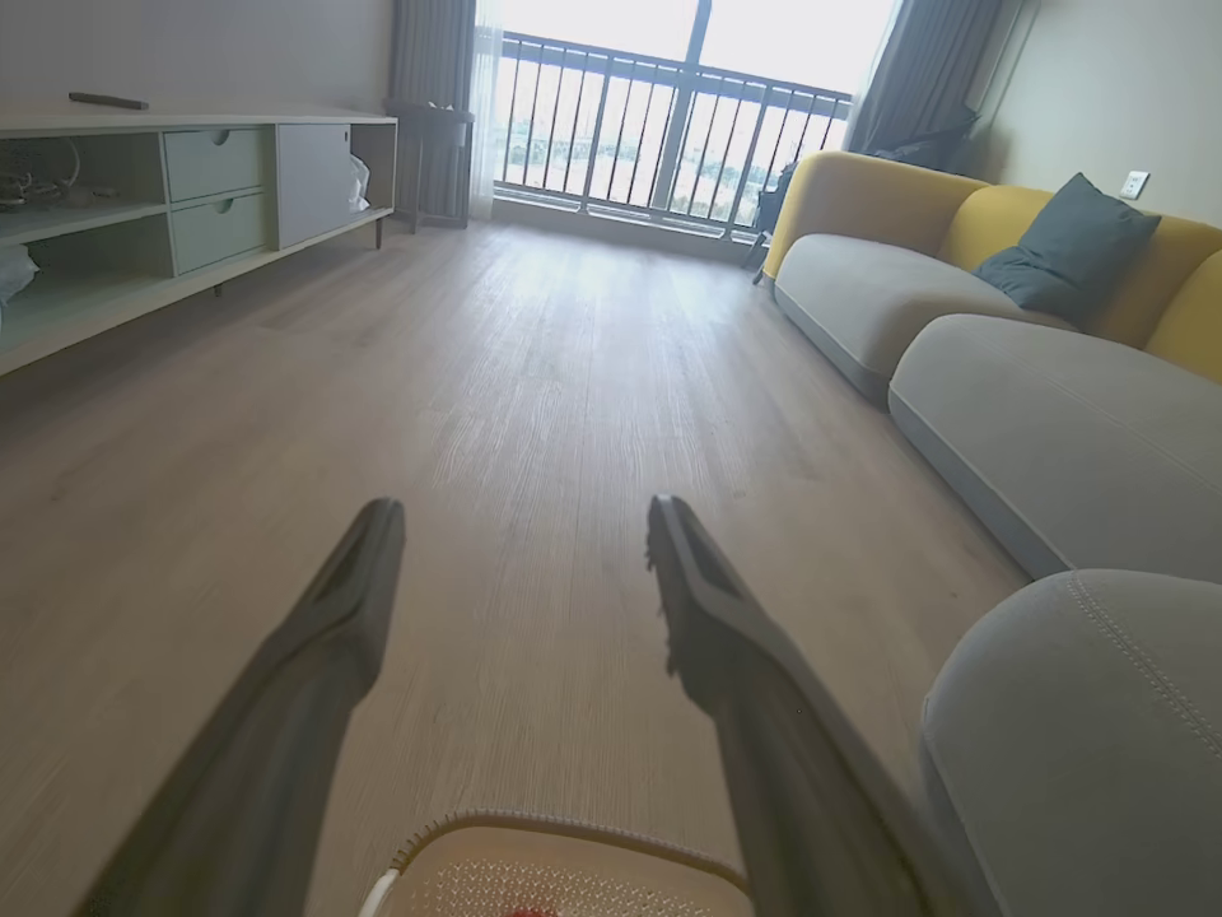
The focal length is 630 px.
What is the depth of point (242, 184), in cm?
150.2
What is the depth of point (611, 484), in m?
1.227
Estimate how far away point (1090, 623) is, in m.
0.504
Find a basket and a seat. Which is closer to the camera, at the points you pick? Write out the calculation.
Basket: pixel (549, 866), depth ~ 47.2 cm
Seat: pixel (1147, 752), depth ~ 41.5 cm
Comparison: 41.5 < 47.2
Closer: seat
